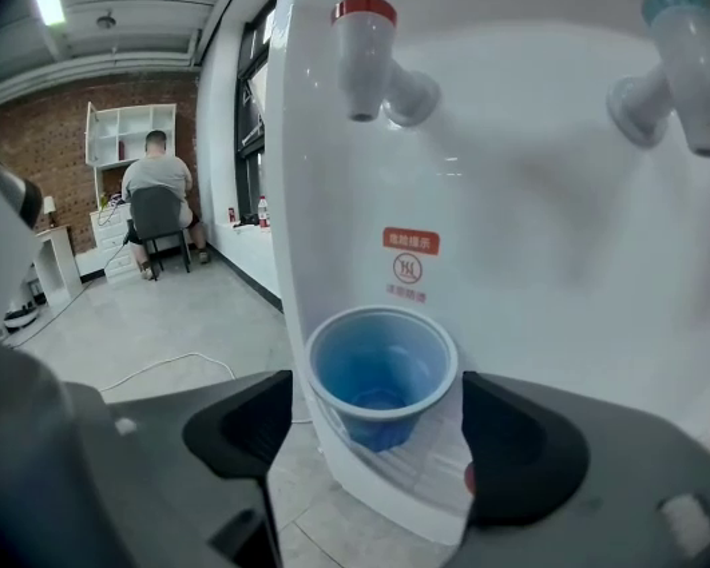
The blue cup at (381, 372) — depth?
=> 5 inches.
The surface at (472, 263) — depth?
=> 3 inches.
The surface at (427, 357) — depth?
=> 4 inches.
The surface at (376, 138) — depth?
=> 4 inches.
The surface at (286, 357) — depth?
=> 32 inches.
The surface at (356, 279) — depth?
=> 5 inches.
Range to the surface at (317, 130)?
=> 4 inches.
